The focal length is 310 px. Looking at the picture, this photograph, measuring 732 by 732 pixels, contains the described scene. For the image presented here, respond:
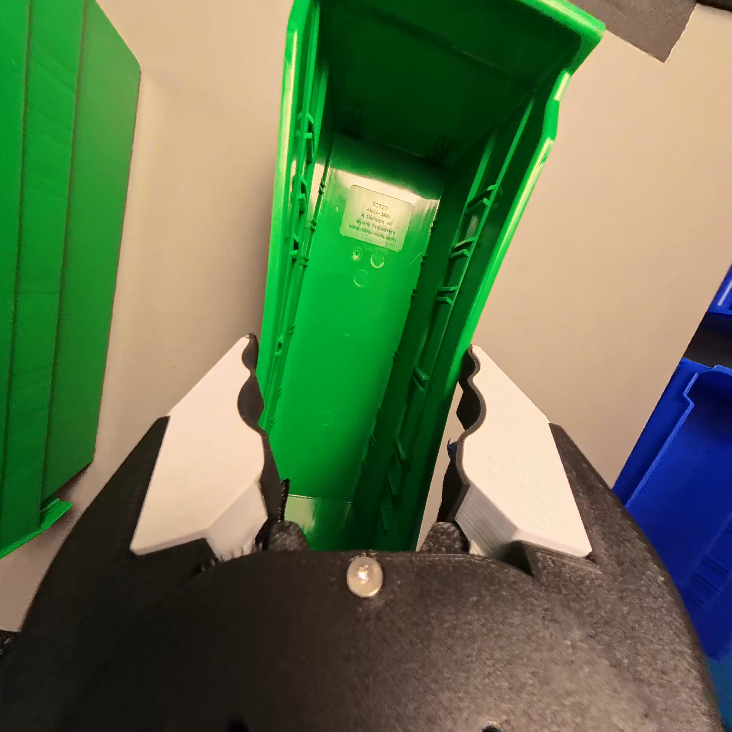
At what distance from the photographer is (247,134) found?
19.6 centimetres

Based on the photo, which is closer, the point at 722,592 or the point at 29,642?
the point at 29,642

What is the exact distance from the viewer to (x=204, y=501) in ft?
0.21

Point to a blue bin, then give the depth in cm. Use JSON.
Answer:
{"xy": [681, 495], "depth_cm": 39.6}

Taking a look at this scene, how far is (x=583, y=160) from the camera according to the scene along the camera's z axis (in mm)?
218

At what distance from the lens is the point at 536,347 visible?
9.71 inches

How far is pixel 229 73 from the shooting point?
0.19 m

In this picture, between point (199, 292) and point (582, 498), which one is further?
point (199, 292)

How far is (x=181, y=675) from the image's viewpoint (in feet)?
0.13

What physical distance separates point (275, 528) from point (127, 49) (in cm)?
25.8

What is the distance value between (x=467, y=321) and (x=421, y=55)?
0.12 metres

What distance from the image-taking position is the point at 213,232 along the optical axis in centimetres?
20.7

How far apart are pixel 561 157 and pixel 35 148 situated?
296 millimetres

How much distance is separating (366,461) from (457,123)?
224 mm

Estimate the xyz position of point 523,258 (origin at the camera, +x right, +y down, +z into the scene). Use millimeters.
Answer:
(118, -81, 230)

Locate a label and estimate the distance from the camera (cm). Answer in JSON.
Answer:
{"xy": [375, 217], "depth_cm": 20.3}

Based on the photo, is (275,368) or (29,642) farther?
(275,368)

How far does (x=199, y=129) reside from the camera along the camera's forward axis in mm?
193

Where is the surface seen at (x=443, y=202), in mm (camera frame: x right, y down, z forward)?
(51, -107, 201)
